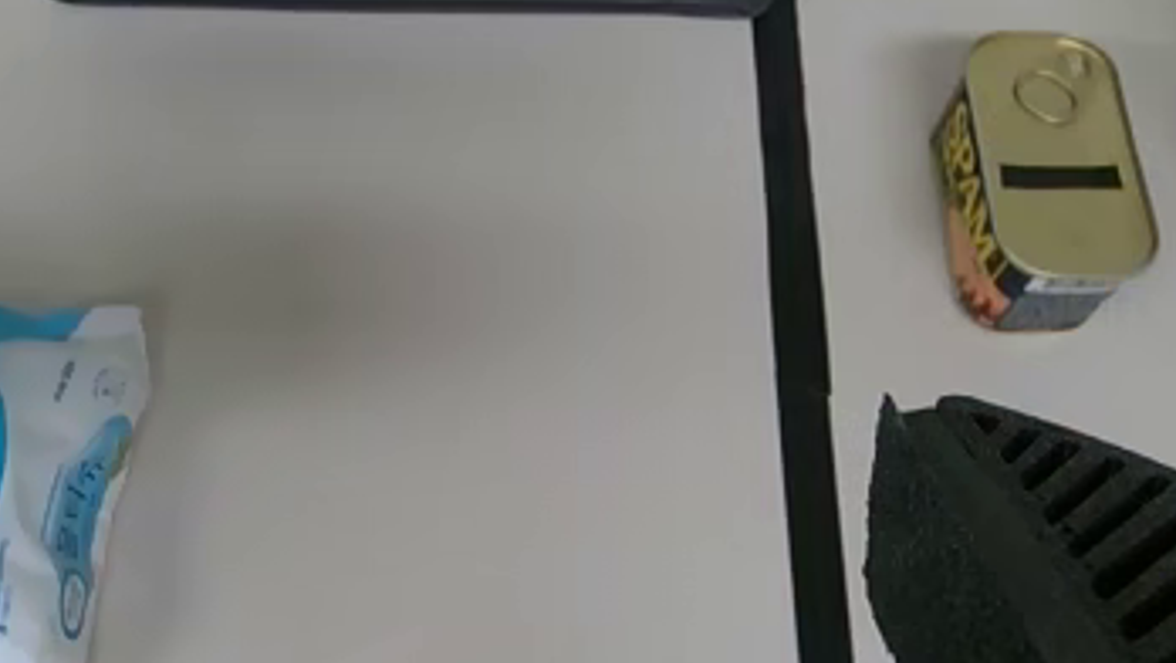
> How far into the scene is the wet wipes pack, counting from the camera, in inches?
16.3
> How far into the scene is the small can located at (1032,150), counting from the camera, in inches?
18.3
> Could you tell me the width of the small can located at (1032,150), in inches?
2.5
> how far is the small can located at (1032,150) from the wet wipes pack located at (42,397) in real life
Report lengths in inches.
13.5
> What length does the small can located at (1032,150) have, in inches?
4.3
